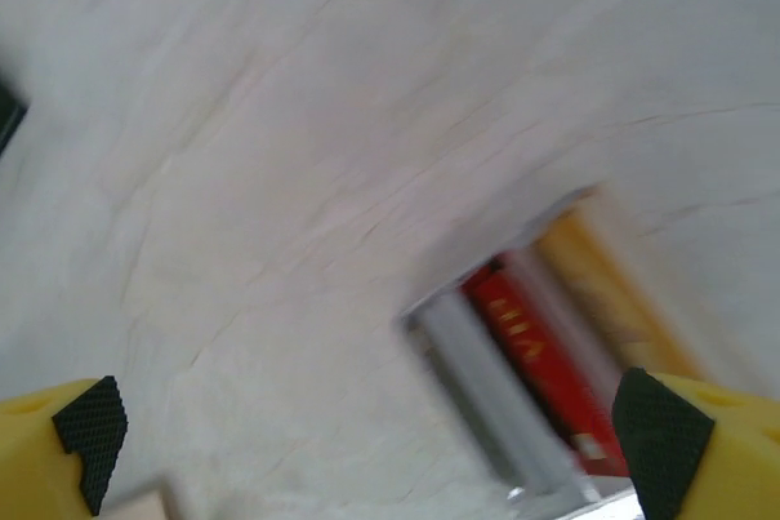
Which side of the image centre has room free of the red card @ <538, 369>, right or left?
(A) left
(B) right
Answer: A
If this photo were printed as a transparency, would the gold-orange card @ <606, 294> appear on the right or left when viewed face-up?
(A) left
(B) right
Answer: B
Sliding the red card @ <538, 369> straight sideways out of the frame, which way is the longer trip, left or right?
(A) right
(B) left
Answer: B
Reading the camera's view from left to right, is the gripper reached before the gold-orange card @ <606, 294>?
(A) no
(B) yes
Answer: B
